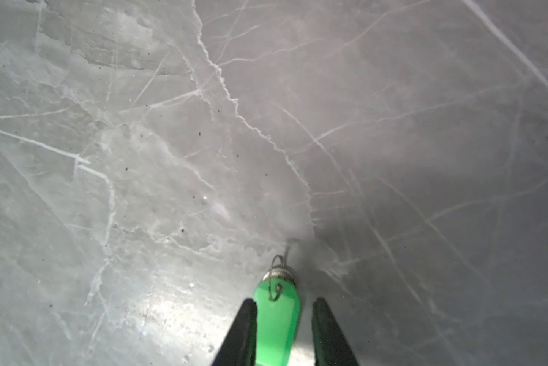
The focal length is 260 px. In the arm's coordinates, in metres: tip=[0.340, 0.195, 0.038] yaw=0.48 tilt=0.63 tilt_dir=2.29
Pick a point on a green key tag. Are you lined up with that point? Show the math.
Green key tag: pixel (276, 299)
Where the gripper would land, going straight down: (287, 292)
Offset right in the picture ≈ -0.005 m
Offset up in the picture ≈ -0.002 m
Picture right, in the arm's axes = (cos(yaw), sin(yaw)) = (cos(0.48), sin(0.48)) = (0.887, 0.462)
Picture up, in the arm's axes = (-sin(yaw), cos(yaw)) = (-0.462, 0.887)
Move = offset right × picture right + offset up × picture up = -0.005 × (0.887, 0.462) + (-0.002) × (-0.462, 0.887) = (-0.004, -0.004) m
Target = tip + move = (0.340, 0.195) + (-0.004, -0.004) = (0.336, 0.191) m
Distance to move = √((-0.004)² + (-0.004)²) = 0.006 m
Lined up (within 0.02 m)? 0.006 < 0.02, so yes
